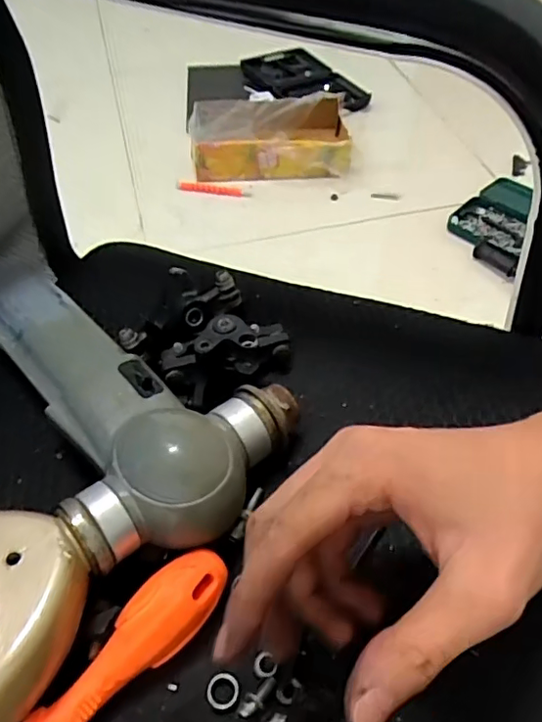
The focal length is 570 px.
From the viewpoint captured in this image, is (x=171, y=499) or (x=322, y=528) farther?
(x=171, y=499)

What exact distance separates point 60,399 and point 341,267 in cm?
91.5

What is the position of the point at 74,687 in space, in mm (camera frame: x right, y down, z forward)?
(-85, 141, 244)

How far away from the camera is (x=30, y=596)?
23.7 centimetres

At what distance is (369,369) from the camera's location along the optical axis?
14.44 inches

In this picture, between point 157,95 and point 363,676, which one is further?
point 157,95

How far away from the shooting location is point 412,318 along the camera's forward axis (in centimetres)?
39.6

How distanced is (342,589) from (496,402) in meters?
0.167

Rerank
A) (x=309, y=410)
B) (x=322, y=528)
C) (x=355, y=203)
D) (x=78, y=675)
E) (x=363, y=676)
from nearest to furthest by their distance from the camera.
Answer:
(x=363, y=676), (x=322, y=528), (x=78, y=675), (x=309, y=410), (x=355, y=203)

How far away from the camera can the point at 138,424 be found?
30.1 centimetres

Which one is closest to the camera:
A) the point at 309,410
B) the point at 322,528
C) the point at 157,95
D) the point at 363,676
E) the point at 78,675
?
the point at 363,676

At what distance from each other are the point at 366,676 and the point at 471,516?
2.45 inches

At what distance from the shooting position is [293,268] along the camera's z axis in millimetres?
1200

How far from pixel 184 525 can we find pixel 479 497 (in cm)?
13.9

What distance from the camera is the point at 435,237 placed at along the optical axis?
3.766 feet

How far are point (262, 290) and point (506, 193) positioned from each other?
1007mm

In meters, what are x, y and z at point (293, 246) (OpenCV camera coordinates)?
(0.048, -0.238, 1.174)

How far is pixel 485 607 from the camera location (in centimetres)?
18.3

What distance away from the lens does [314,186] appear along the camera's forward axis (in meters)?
1.226

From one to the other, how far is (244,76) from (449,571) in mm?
1438

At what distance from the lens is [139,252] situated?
1.515 ft

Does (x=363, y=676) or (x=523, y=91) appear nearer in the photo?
(x=363, y=676)

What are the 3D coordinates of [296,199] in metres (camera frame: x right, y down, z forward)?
(0.057, -0.355, 1.244)
